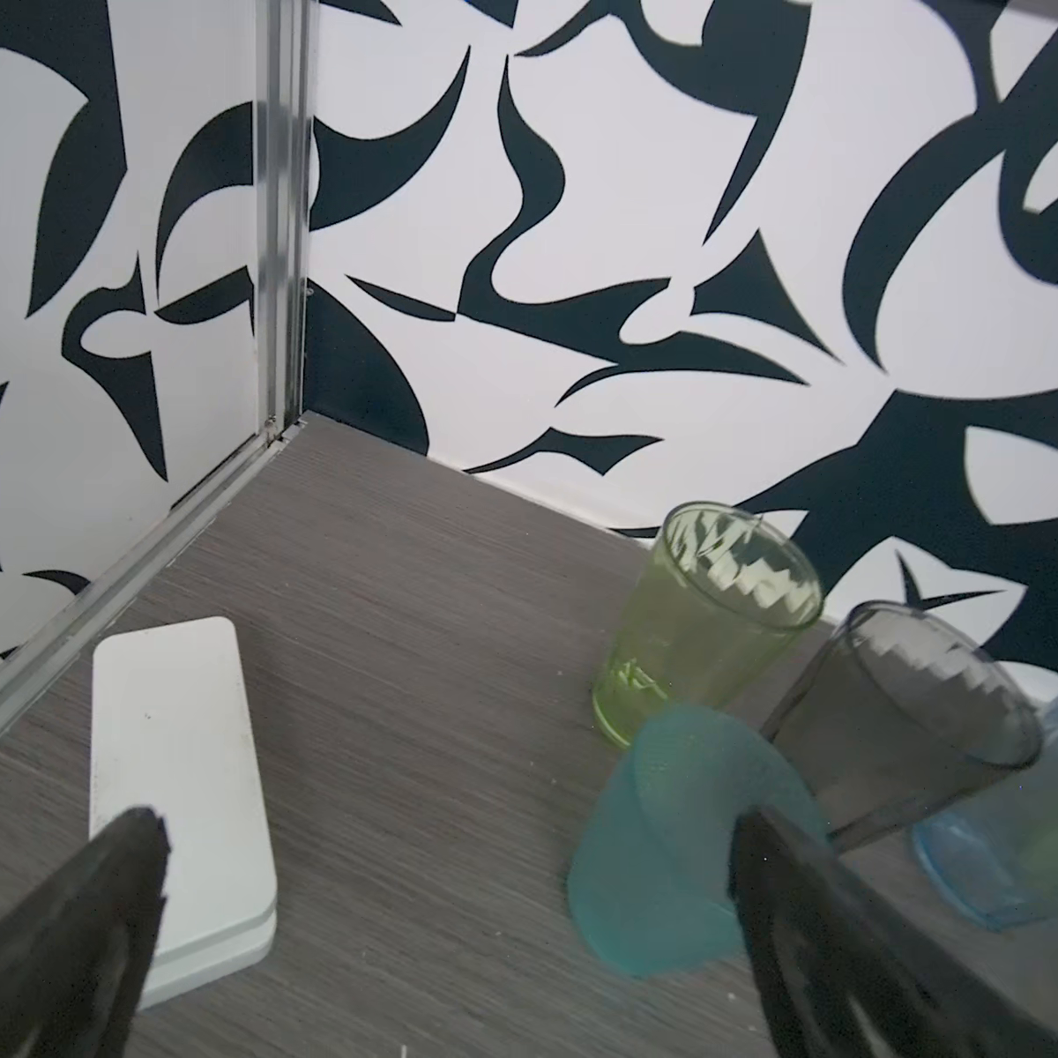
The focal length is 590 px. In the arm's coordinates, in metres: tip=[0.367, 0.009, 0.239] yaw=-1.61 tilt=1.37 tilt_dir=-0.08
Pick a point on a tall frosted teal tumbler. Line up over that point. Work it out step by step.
Tall frosted teal tumbler: at (701, 769)
Spot straight below the gripper: below the picture
Error right in the picture ≈ 0.136 m
Error up in the picture ≈ 0.085 m
Picture right, in the arm's axes = (cos(yaw), sin(yaw)) = (cos(-1.61), sin(-1.61)) = (-0.039, -0.999)
Picture up, in the arm's axes = (-sin(yaw), cos(yaw)) = (0.999, -0.039)
Move = error right × picture right + error up × picture up = 0.136 × (-0.039, -0.999) + 0.085 × (0.999, -0.039) = (0.080, -0.139) m
New position = tip + move = (0.367, 0.009) + (0.080, -0.139) = (0.447, -0.130) m
Distance to move = √(0.080² + (-0.139)²) = 0.160 m
Lined up before the move (within 0.02 m)? 0.160 ≥ 0.02, so no
